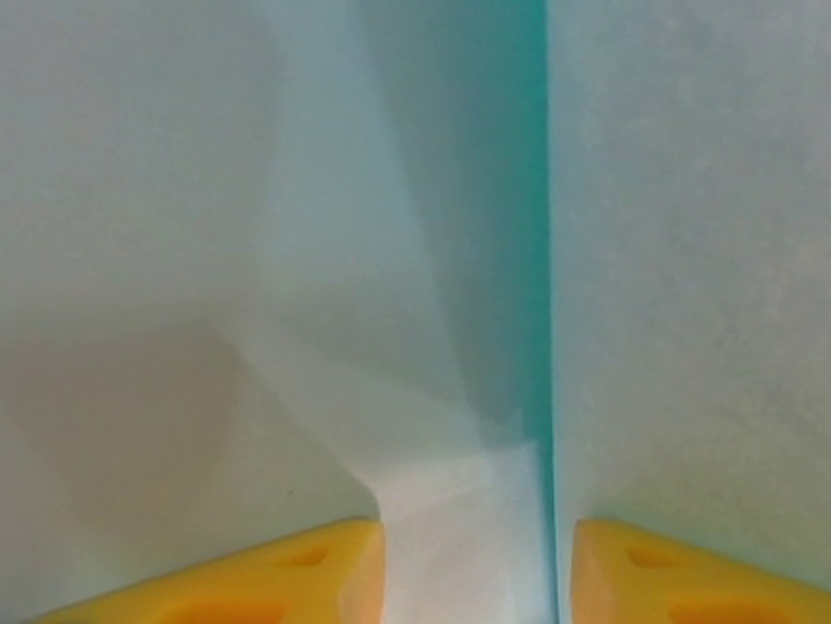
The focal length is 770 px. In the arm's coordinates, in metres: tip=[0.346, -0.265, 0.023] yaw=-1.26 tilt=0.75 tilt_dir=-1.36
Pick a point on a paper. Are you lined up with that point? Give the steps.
Paper: at (791, 152)
Going straight down, the gripper lands at: (457, 536)
Error right in the image ≈ 0.011 m
Error up in the image ≈ 0.056 m
Image right, in the arm's axes = (cos(yaw), sin(yaw)) = (cos(-1.26), sin(-1.26)) = (0.306, -0.952)
Image up, in the arm's axes = (-sin(yaw), cos(yaw)) = (0.952, 0.306)
Move = error right × image right + error up × image up = 0.011 × (0.306, -0.952) + 0.056 × (0.952, 0.306) = (0.057, 0.007) m
Goal = tip + move = (0.346, -0.265) + (0.057, 0.007) = (0.403, -0.258) m
Length of the move = √(0.057² + 0.007²) = 0.057 m
Lined up (within 0.02 m)? 0.057 ≥ 0.02, so no
